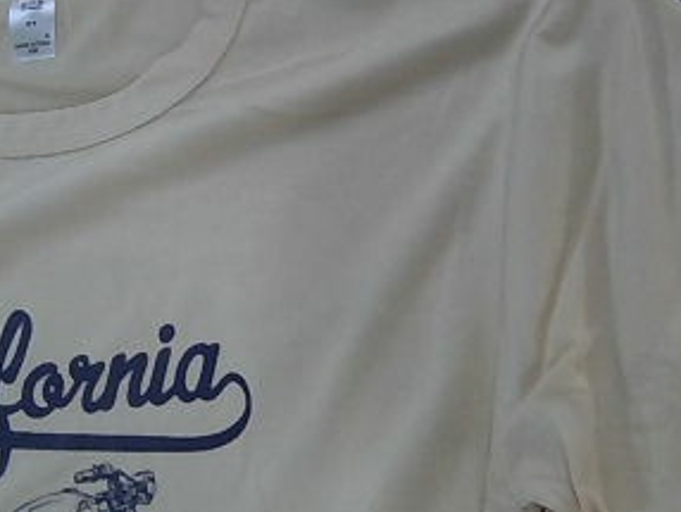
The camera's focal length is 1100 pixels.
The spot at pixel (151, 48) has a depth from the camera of 41.3 cm.
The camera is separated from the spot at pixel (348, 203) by 37.6 cm.
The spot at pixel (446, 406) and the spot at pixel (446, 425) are 0.6 cm apart.
